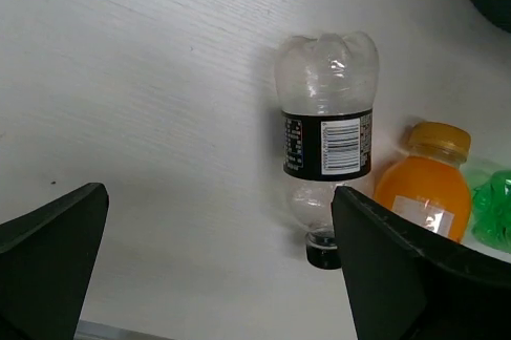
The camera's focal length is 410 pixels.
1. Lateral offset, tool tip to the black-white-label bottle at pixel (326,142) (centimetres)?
6.0 centimetres right
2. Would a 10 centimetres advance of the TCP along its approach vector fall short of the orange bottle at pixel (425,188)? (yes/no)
no
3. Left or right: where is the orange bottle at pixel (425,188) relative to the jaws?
right
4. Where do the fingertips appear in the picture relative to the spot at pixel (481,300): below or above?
above
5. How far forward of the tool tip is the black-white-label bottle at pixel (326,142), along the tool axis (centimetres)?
7.3 centimetres
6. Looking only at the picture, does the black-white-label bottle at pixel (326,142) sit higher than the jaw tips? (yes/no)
yes
